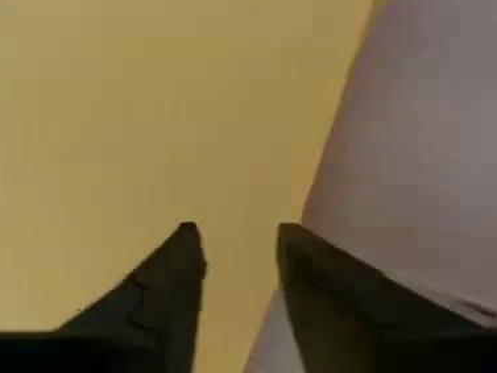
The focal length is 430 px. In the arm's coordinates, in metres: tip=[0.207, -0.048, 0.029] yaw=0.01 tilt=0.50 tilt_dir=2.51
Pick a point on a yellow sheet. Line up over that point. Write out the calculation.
Yellow sheet: pixel (85, 78)
Where the gripper would land: (286, 216)
Gap right in the picture ≈ -0.084 m
Gap up in the picture ≈ 0.052 m
Picture right, in the arm's axes = (cos(yaw), sin(yaw)) = (cos(0.01), sin(0.01)) = (1.000, 0.010)
Picture up, in the arm's axes = (-sin(yaw), cos(yaw)) = (-0.010, 1.000)
Move = gap right · picture right + gap up · picture up = -0.084 · (1.000, 0.010) + 0.052 · (-0.010, 1.000) = (-0.085, 0.051) m
New position = tip + move = (0.207, -0.048) + (-0.085, 0.051) = (0.122, 0.003) m
Length of the move = √((-0.085)² + 0.051²) = 0.099 m
Already lined up (within 0.02 m)? 0.099 ≥ 0.02, so no
